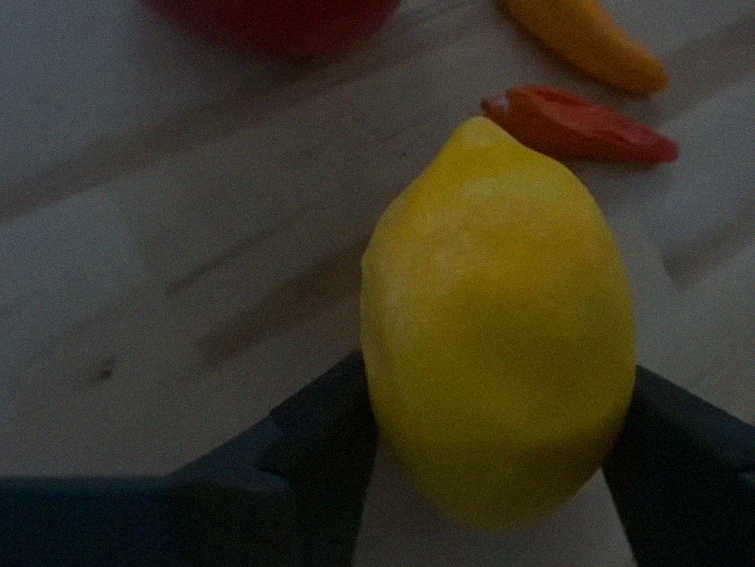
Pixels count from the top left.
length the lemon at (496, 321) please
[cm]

Around 6.9cm

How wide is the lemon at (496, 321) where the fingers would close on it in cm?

Around 4.5cm

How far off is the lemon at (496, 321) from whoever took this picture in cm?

Around 7.5cm

